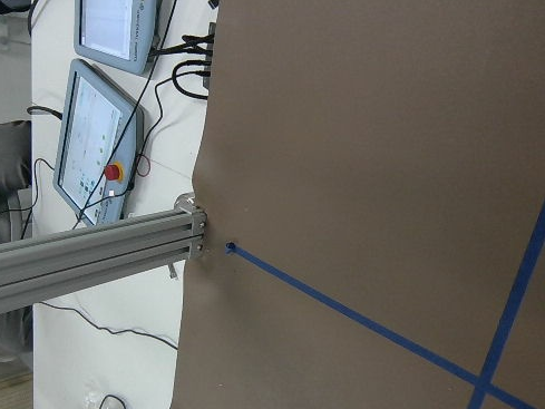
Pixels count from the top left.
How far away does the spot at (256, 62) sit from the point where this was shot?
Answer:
Maybe 57.8 cm.
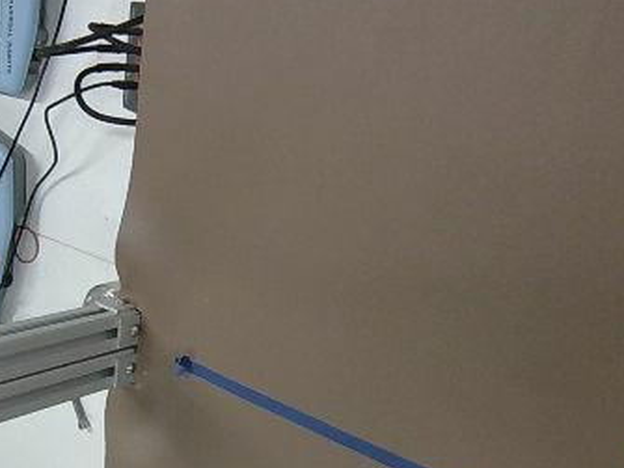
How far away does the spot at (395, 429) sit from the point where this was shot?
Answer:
Maybe 54.8 cm.
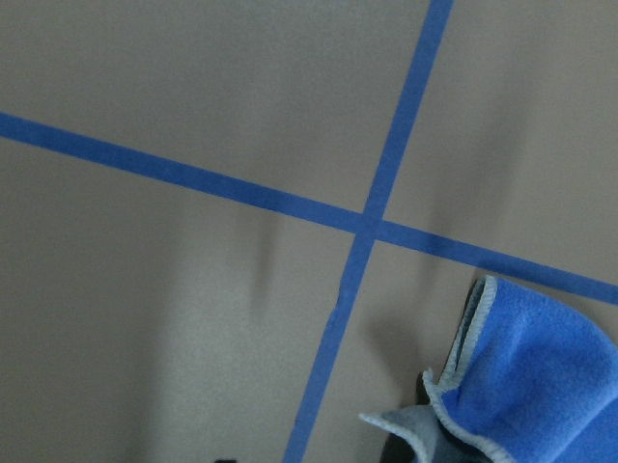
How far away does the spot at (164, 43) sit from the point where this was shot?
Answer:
Maybe 19.0 cm.
